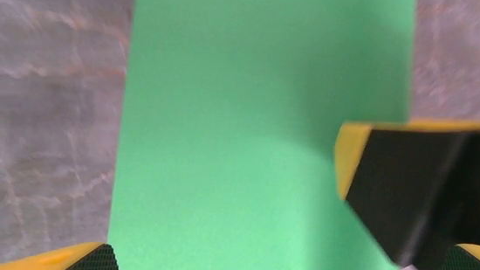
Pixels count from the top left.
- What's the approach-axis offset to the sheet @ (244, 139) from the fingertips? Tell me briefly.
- 89 millimeters along the approach axis.
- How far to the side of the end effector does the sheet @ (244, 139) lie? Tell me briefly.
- Something like 18 millimeters to the left.
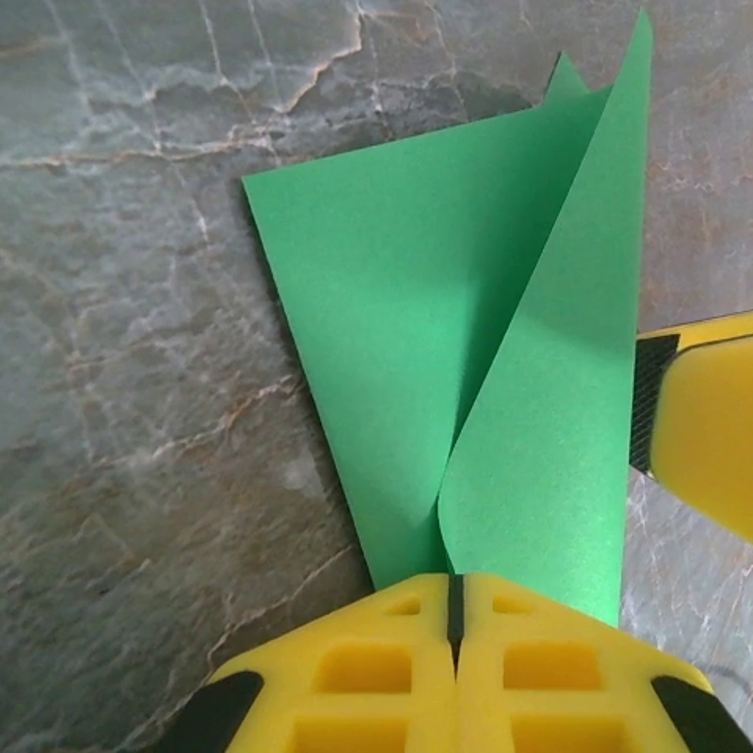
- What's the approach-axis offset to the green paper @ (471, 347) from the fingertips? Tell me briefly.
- 20 millimeters along the approach axis.
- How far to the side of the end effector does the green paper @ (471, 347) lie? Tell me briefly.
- Something like 2 millimeters to the right.
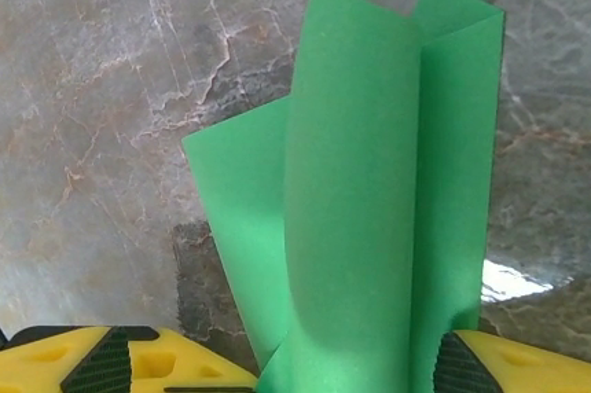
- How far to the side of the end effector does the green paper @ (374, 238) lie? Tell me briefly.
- Something like 13 millimeters to the right.
